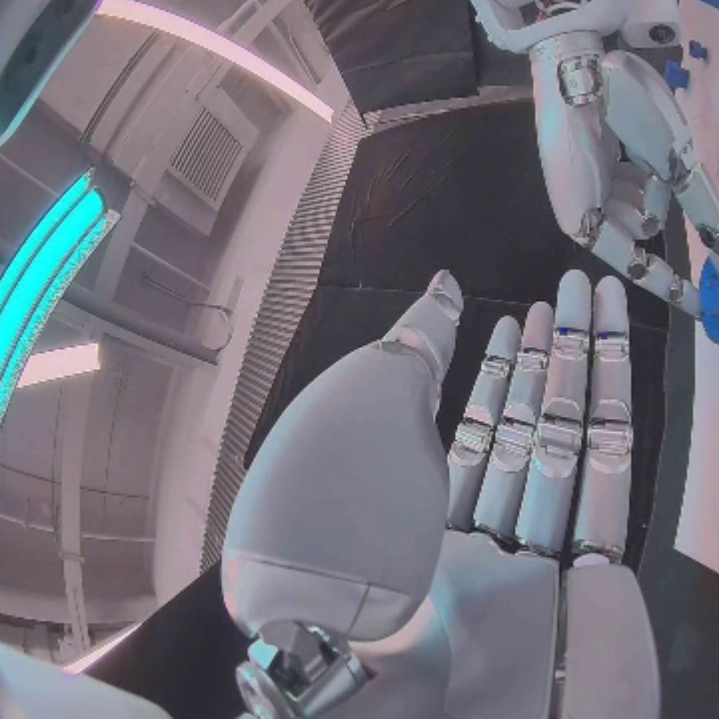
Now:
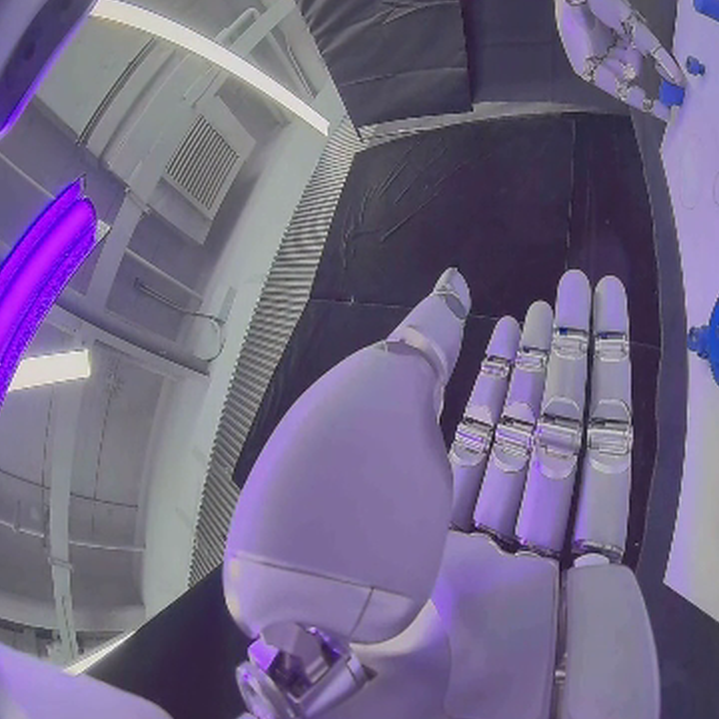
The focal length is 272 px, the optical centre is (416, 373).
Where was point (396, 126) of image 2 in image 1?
[400, 112]
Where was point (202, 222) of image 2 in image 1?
[208, 213]
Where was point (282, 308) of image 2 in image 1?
[290, 296]
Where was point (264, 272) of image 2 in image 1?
[271, 261]
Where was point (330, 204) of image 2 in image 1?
[336, 191]
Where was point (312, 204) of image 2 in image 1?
[318, 192]
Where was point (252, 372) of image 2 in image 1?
[261, 360]
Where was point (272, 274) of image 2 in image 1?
[279, 263]
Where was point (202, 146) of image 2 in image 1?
[206, 138]
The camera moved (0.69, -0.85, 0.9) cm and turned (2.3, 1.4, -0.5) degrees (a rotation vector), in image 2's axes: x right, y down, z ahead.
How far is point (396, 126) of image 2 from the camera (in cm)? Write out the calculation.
Same point in image 1: (400, 112)
Lens distortion: too large to triangulate
Estimated depth ≈ 128.3 cm
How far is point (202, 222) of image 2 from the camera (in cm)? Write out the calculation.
Same point in image 1: (208, 213)
Lens distortion: too large to triangulate
Estimated depth ≈ 171.2 cm
